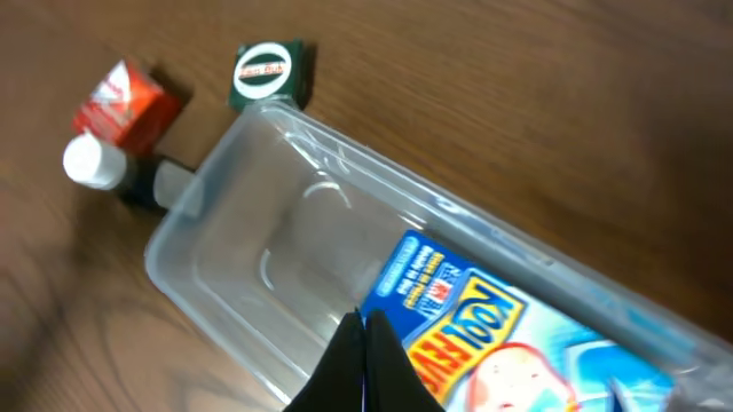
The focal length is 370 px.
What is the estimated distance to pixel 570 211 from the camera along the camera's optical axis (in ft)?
0.862

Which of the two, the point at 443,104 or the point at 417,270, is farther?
the point at 443,104

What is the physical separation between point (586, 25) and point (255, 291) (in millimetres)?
341

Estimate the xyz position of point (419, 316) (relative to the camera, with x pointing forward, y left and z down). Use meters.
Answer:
(0.229, -0.035, 0.069)

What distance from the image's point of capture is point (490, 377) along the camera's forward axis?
21.4cm

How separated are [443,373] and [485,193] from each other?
0.132 meters

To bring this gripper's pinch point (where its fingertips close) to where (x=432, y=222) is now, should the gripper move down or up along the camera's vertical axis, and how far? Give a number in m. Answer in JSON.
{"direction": "up", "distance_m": 0.022}

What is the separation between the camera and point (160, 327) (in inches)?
12.44

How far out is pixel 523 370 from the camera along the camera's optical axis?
0.693 feet

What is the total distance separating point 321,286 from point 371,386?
0.235 m

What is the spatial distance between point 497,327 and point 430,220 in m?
0.087

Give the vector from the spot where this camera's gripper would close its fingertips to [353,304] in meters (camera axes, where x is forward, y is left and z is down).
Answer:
(0.187, 0.007, 0.042)

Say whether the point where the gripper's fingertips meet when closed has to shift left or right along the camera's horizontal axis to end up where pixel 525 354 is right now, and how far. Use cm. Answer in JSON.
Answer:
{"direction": "right", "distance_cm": 9.3}

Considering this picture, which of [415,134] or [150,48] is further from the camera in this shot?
[150,48]

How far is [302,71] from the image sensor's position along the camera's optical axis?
329 mm

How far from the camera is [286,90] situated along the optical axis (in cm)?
31.3

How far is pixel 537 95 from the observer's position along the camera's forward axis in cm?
28.9

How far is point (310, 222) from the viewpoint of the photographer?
1.009 ft

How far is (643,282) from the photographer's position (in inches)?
9.51

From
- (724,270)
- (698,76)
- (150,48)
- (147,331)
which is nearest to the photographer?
(724,270)

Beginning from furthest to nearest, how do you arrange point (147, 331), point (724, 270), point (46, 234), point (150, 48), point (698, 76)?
1. point (150, 48)
2. point (46, 234)
3. point (147, 331)
4. point (698, 76)
5. point (724, 270)

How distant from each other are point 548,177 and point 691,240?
0.095 m

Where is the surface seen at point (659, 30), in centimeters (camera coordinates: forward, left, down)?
(27.9, -22.4, -13.2)

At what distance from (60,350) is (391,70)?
39.0cm

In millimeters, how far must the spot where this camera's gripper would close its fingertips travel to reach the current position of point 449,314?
145

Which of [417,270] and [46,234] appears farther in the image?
[46,234]

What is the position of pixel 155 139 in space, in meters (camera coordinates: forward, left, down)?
(0.358, 0.202, -0.064)
